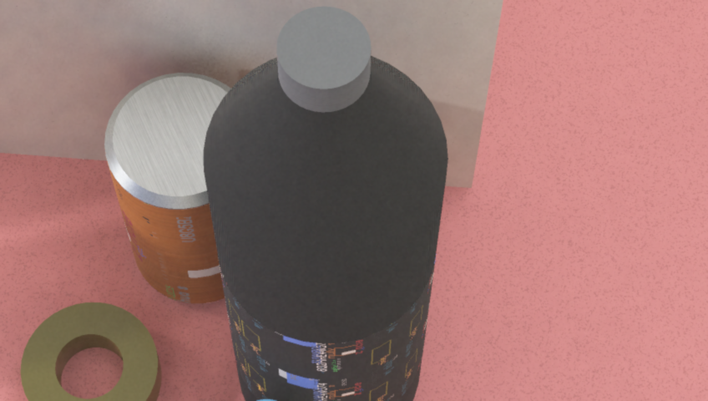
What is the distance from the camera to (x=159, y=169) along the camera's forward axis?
2.410ft

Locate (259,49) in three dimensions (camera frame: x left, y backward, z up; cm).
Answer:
(4.2, -75.3, 6.6)

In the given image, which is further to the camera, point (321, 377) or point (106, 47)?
point (106, 47)

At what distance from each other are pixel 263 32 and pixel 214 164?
0.486 feet

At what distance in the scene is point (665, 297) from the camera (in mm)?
843

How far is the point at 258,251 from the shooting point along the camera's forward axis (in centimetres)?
60.1

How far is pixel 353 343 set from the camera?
672mm

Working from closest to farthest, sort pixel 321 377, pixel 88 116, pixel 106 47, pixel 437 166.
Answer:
pixel 437 166 → pixel 321 377 → pixel 106 47 → pixel 88 116

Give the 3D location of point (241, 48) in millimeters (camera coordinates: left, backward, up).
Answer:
(49, -753, 67)

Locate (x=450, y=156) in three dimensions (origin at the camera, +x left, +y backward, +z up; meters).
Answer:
(-0.047, -0.836, 0.021)

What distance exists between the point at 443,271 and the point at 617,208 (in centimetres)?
9.5

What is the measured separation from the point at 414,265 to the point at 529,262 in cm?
22.7

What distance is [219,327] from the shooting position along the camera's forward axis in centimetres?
83.5

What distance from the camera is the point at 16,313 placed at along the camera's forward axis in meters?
0.84

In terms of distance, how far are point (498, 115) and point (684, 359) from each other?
15.7 centimetres

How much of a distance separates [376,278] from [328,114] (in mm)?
86

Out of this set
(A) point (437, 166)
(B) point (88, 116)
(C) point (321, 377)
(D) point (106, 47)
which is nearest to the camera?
(A) point (437, 166)

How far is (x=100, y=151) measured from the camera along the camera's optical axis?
862mm

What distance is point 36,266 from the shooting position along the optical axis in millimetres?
847

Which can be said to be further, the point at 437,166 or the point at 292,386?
the point at 292,386

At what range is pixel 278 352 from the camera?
27.20 inches

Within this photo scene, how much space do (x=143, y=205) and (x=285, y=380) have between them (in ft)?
0.32
